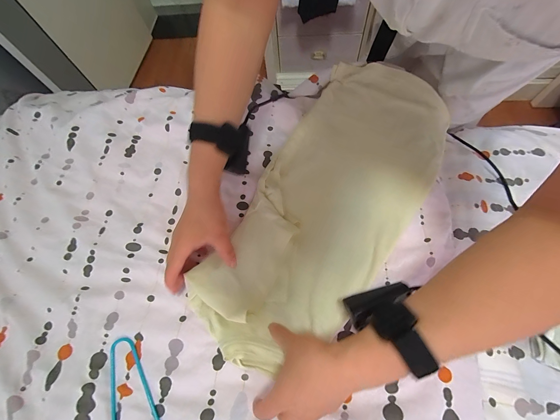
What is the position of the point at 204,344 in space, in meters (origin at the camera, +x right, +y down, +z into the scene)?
(-0.097, 0.172, 0.315)

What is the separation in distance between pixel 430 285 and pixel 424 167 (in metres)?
0.211

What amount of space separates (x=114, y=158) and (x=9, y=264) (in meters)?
0.213

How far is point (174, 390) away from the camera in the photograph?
296 mm

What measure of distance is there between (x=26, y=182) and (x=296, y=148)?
1.516ft

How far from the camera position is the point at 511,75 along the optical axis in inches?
15.34

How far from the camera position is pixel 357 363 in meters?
0.202

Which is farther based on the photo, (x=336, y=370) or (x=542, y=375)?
(x=542, y=375)

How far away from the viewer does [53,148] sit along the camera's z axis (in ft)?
1.419

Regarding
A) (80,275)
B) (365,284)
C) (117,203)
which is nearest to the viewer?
(365,284)

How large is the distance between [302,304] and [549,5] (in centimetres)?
32.1

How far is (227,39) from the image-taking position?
0.874 ft

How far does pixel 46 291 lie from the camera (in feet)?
1.149

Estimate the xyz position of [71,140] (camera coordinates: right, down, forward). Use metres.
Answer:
(-0.359, -0.119, 0.423)

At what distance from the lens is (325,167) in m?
0.401

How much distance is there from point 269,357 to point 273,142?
1.059 ft

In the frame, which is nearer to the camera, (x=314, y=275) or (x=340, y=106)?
(x=314, y=275)

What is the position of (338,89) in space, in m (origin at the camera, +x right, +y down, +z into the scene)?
(0.106, -0.217, 0.442)

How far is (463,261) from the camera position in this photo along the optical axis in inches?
8.33

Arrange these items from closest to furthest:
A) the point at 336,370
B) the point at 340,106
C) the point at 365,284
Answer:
the point at 336,370, the point at 365,284, the point at 340,106

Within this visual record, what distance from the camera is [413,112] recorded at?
15.79 inches

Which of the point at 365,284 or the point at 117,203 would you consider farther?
the point at 117,203

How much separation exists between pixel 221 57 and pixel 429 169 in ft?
1.037
